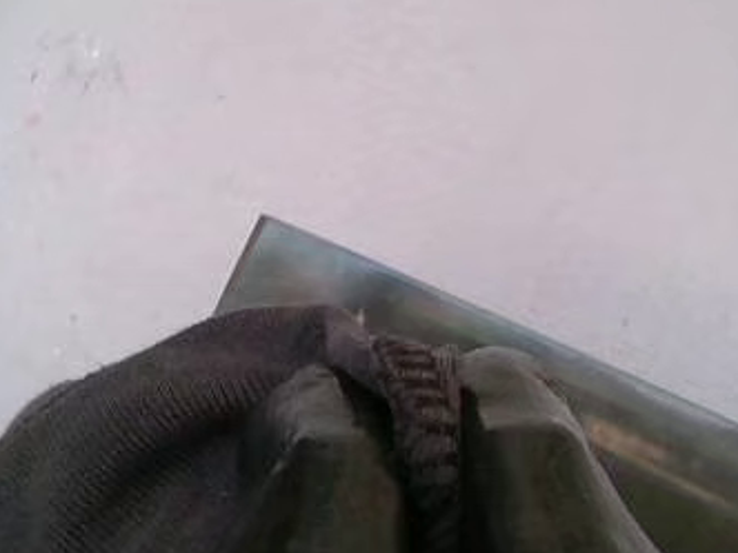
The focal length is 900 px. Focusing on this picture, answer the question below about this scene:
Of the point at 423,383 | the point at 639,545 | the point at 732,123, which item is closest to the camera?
the point at 639,545

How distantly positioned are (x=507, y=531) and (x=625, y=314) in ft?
1.677

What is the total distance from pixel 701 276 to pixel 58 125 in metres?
0.423

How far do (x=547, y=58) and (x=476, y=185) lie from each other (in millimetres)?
86

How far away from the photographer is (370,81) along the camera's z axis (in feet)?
1.897

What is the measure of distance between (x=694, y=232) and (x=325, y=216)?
0.225 metres

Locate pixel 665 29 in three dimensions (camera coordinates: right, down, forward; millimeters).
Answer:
(175, -145, 551)

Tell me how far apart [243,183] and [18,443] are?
19.18 inches

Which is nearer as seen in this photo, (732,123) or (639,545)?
(639,545)

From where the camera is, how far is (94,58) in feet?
1.973

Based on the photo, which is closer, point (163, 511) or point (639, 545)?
point (639, 545)

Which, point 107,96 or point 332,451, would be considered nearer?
point 332,451

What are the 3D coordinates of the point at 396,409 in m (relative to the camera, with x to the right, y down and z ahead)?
(0.003, 0.012, 0.084)

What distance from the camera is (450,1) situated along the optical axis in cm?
57.0

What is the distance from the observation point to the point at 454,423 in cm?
8.2

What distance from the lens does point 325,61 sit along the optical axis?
58.2cm

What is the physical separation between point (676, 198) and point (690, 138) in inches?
1.41

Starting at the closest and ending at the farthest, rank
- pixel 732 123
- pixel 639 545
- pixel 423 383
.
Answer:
1. pixel 639 545
2. pixel 423 383
3. pixel 732 123

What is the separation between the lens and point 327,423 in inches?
3.07

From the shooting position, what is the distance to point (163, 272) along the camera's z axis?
59.8cm

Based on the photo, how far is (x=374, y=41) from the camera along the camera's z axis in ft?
1.893

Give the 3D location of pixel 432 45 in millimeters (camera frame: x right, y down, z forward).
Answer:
(38, -142, 572)

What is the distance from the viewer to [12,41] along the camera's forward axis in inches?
23.92
